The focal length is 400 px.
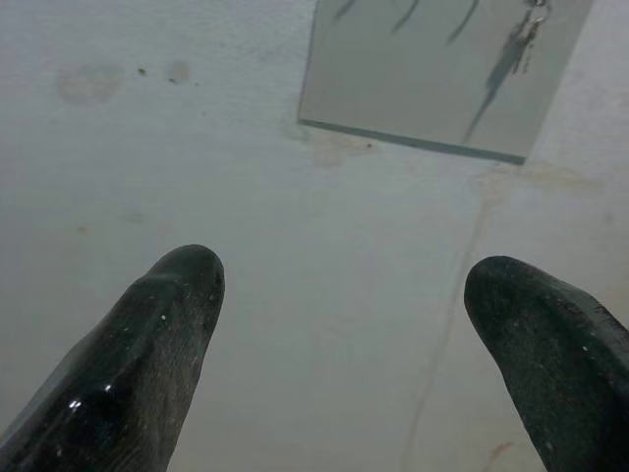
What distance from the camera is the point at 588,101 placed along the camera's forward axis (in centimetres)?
48.1

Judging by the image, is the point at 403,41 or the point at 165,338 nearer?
the point at 165,338

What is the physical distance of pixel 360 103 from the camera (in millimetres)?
474

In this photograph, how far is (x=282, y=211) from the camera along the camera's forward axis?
532 mm

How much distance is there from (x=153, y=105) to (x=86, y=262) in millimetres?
247

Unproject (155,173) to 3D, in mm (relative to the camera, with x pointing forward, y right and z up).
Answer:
(505, -208, 76)

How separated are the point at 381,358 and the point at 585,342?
2.003ft

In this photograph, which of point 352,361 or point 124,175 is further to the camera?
point 352,361

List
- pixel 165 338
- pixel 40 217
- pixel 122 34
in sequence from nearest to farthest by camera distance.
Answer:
1. pixel 165 338
2. pixel 122 34
3. pixel 40 217

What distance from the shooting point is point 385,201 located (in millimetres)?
530

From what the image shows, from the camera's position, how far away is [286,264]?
568mm

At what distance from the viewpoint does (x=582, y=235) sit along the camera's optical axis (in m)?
0.562

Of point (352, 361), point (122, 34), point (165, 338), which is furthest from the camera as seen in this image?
point (352, 361)

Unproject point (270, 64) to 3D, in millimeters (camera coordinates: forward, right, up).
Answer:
(453, -57, 191)

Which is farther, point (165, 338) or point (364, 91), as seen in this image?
point (364, 91)

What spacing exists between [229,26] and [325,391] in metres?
0.556

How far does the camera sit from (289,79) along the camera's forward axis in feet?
1.510

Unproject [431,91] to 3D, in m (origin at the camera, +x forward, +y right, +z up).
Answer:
(0.469, 0.130, 0.165)

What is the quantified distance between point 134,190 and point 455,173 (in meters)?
0.413

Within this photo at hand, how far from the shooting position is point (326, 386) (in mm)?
668

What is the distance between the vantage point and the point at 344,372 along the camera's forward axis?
65.6 centimetres

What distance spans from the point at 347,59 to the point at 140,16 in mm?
229

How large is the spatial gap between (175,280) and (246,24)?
432 millimetres
